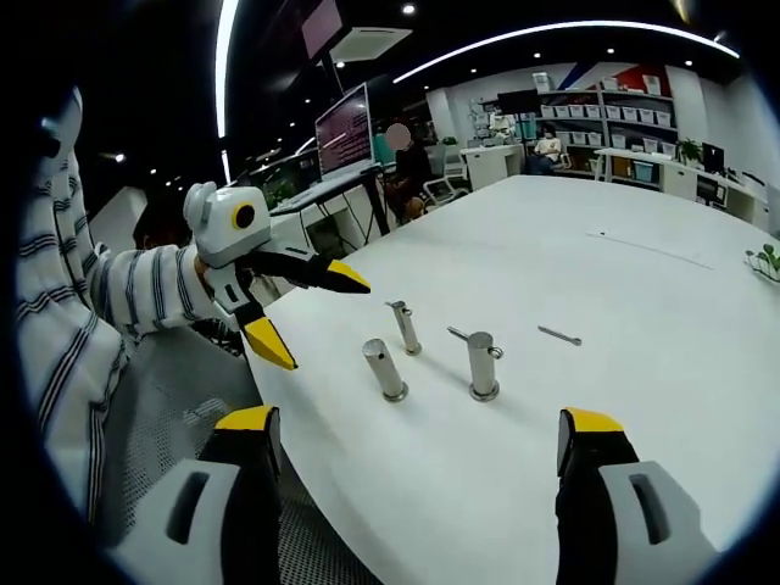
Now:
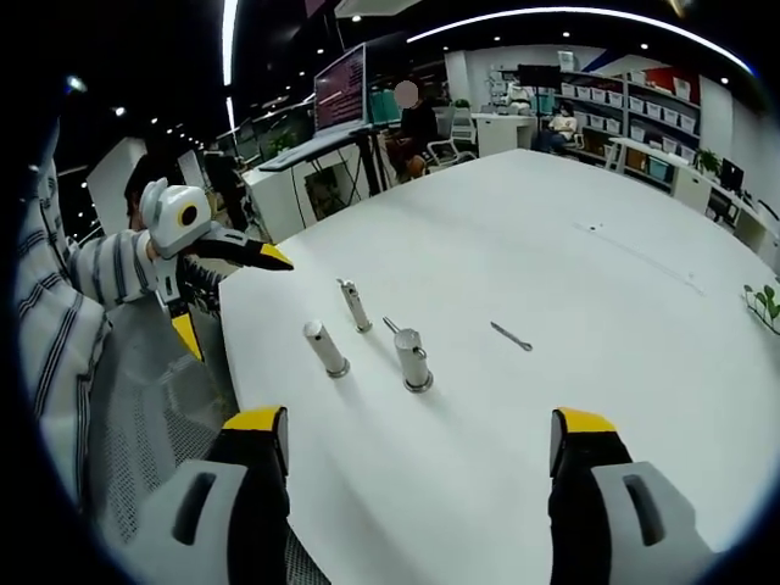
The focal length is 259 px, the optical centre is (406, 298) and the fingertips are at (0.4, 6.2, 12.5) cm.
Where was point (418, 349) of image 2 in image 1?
[492, 349]
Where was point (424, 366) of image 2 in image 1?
[492, 372]
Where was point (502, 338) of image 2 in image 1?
[552, 339]
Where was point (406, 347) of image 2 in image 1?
[480, 349]
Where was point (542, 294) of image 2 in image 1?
[576, 295]
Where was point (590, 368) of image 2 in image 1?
[635, 352]
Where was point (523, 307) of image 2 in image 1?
[562, 309]
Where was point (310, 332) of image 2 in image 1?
[371, 350]
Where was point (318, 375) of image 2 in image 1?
[377, 400]
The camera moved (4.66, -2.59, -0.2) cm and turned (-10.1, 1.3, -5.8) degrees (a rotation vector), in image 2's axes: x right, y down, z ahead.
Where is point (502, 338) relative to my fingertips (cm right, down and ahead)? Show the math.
Match in image 1: (552, 339)
Lens distortion: too large to triangulate
Depth ≈ 24.7 cm
Right of the camera ≈ 9.7 cm
Down from the camera ≈ 4.0 cm
Offset = (right, down, depth) - fingertips = (9.7, 4.0, 24.7) - (0.4, 6.2, 12.5) = (9.3, -2.2, 12.2) cm
Between the fingers? no
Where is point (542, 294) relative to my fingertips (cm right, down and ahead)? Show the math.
Match in image 1: (576, 295)
Lens distortion: too large to triangulate
Depth ≈ 28.1 cm
Right of the camera ≈ 16.4 cm
Down from the camera ≈ -0.5 cm
Offset = (right, down, depth) - fingertips = (16.4, -0.5, 28.1) - (0.4, 6.2, 12.5) = (16.0, -6.7, 15.6) cm
Between the fingers? no
